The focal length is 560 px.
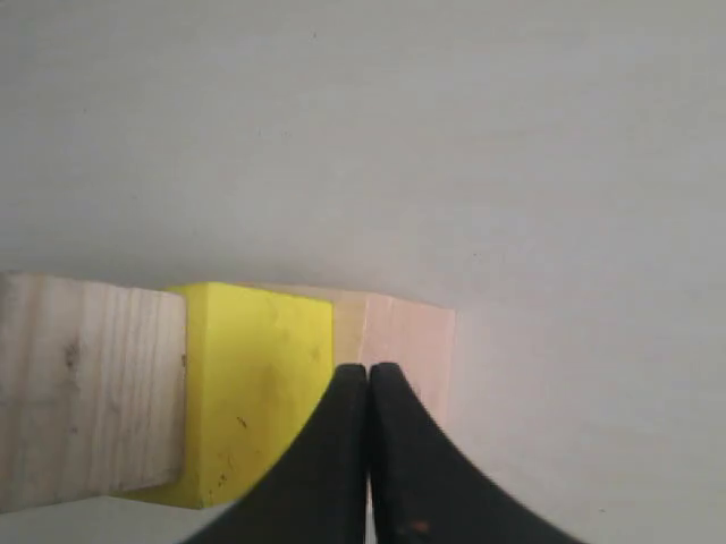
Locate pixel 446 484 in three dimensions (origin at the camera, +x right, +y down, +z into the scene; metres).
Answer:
(0.011, 0.031, 0.073)

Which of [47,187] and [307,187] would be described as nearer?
[307,187]

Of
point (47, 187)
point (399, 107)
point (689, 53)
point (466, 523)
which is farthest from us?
point (47, 187)

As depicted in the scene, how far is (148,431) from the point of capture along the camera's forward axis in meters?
0.146

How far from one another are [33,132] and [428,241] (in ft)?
1.365

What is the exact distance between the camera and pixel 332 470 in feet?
0.252

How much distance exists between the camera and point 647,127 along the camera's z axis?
0.230 meters

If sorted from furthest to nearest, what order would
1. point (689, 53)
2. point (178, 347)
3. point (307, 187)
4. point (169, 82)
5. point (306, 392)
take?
1. point (169, 82)
2. point (307, 187)
3. point (689, 53)
4. point (306, 392)
5. point (178, 347)

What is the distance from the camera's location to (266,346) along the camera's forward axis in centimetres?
17.2

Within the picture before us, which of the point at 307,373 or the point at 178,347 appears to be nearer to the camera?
the point at 178,347

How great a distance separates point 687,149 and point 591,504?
14.3 cm

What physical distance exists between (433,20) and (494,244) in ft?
0.414

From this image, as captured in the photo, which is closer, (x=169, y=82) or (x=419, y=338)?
(x=419, y=338)

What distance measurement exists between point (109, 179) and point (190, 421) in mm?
330

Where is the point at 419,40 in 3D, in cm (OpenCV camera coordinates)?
(3.1, -11.1, 29.8)

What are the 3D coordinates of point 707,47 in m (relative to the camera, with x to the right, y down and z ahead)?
(0.137, -0.080, 0.223)

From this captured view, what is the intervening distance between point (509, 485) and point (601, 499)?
0.036 metres

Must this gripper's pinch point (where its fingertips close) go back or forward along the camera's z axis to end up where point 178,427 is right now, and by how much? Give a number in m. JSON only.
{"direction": "forward", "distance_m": 0.033}

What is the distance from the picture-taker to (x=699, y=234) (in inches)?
8.37

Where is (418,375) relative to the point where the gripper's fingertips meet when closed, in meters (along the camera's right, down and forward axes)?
(0.021, 0.018, 0.107)

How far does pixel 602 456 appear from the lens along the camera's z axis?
8.53 inches

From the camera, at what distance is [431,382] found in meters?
0.239

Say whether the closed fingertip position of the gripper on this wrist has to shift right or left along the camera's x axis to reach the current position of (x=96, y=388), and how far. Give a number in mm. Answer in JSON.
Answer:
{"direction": "left", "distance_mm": 65}

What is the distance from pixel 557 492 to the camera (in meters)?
0.223

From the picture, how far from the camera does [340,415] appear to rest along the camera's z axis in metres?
0.093

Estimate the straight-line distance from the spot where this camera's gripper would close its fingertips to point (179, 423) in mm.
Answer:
62

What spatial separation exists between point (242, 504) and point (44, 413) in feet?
0.258
